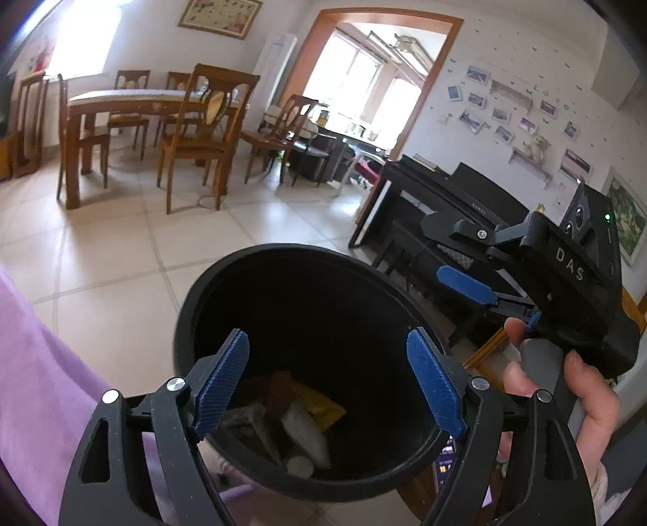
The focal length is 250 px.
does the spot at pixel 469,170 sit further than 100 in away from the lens Nope
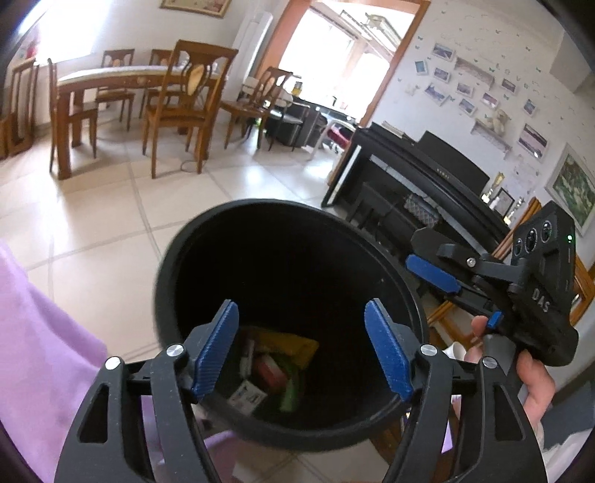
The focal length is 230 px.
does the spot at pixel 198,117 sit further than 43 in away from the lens Yep
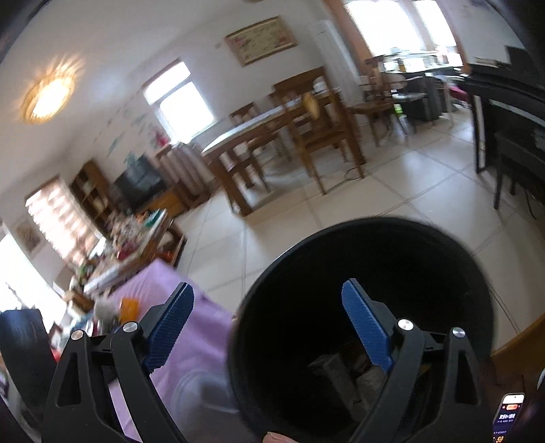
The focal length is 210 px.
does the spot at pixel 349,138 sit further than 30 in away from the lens Yep
